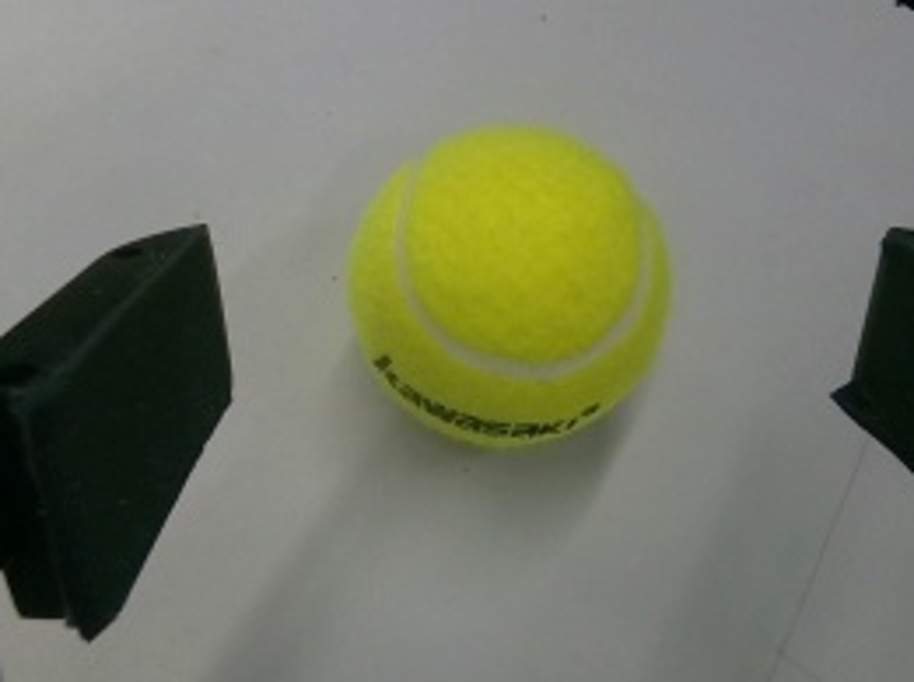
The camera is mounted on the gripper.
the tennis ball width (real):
0.062 metres
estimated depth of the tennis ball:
0.132 metres
